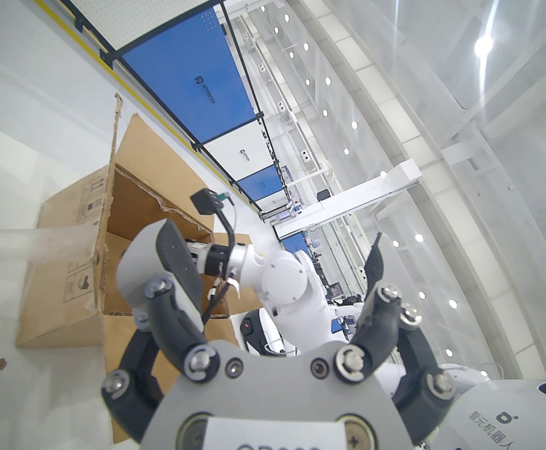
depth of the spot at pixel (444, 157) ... 704 cm
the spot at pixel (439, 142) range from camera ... 744 cm
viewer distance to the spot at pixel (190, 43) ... 181 cm
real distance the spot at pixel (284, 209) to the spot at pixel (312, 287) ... 699 cm
